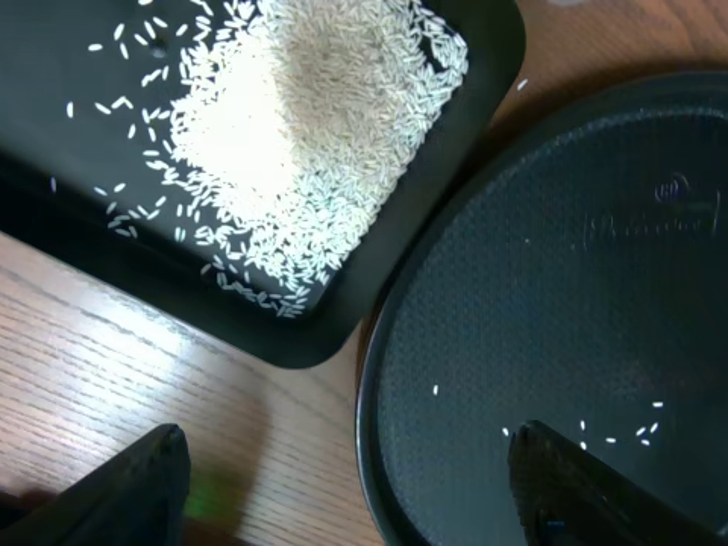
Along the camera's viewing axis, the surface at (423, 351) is 27.8 centimetres out.
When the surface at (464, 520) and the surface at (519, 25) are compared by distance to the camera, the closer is the surface at (519, 25).
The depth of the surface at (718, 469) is 34.7 centimetres.
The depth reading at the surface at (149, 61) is 21.4 centimetres.
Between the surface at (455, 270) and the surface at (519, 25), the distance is 12.1 centimetres.
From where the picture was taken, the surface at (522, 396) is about 30.0 centimetres away.
